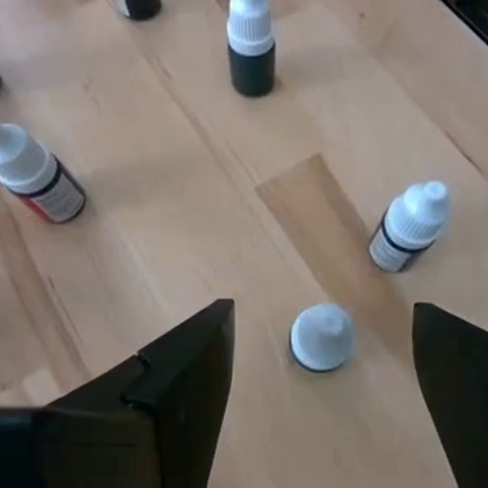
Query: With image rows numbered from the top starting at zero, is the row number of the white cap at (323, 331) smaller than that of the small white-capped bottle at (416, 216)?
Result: No.
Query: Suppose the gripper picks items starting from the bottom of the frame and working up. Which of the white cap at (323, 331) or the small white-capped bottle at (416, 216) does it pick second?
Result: The small white-capped bottle.
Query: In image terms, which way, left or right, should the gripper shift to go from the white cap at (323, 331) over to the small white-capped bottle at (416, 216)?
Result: Right.
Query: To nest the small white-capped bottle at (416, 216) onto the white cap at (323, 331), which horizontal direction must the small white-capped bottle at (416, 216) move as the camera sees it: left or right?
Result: Left.
